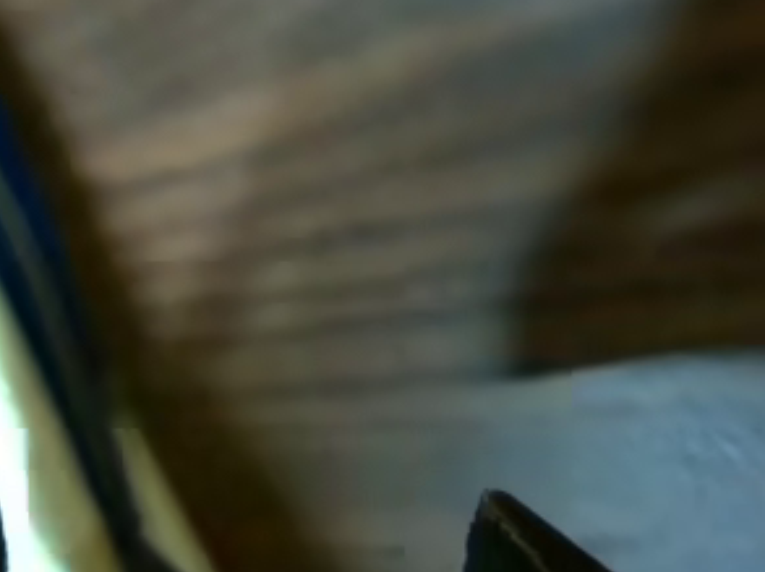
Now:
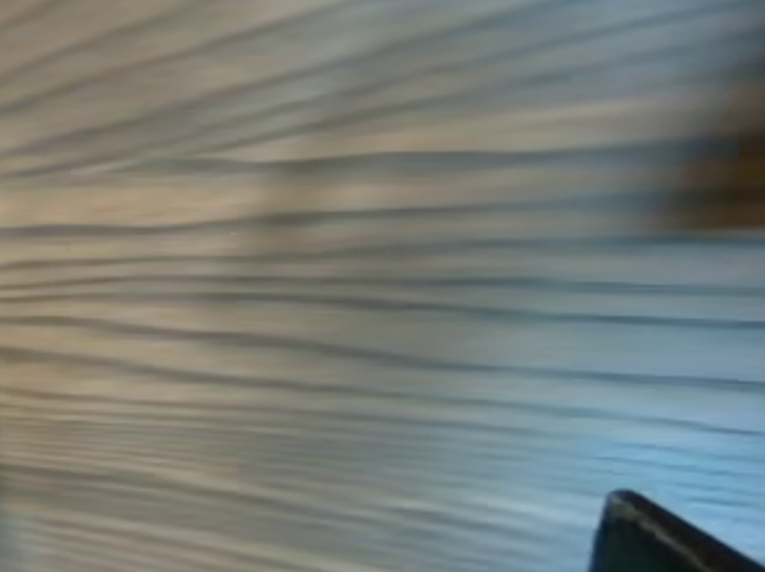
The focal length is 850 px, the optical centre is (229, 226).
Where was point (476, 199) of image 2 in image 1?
[150, 227]
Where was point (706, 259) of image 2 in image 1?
[367, 252]
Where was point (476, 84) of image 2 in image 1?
[112, 110]
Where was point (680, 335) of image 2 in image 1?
[370, 335]
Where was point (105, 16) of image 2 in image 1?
out of view
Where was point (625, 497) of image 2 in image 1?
on the gripper
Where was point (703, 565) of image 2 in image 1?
on the gripper
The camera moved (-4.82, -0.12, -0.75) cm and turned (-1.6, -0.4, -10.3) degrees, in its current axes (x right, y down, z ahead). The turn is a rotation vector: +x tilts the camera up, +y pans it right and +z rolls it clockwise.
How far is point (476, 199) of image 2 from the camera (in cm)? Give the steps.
In image 1: (150, 227)
Lens distortion: small
With the camera's turn undone = (150, 227) rotated by (1.6, 0.4, 10.3) degrees = (159, 190)
Disparity in x = 159 - 476 = -317 px
Pixels from centre = 159 - 229 = -70 px
Depth = (focal length · move right - pixels from centre · move ahead) / disparity = (850 · (-4.82) - (-70) · (-0.75)) / (-317) = (-4097 - 52.5) / (-317) = -4149.5 / (-317) = 13.1 cm
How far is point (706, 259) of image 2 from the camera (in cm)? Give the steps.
In image 1: (367, 252)
Lens distortion: small
With the camera's turn undone = (367, 252) rotated by (1.6, 0.4, 10.3) degrees = (368, 253)
Disparity in x = 368 - 706 = -338 px
Pixels from centre = 368 - 229 = 139 px
Depth = (focal length · move right - pixels from centre · move ahead) / disparity = (850 · (-4.82) - 139 · (-0.75)) / (-338) = (-4097 - (-104.25)) / (-338) = -3992.75 / (-338) = 11.8 cm
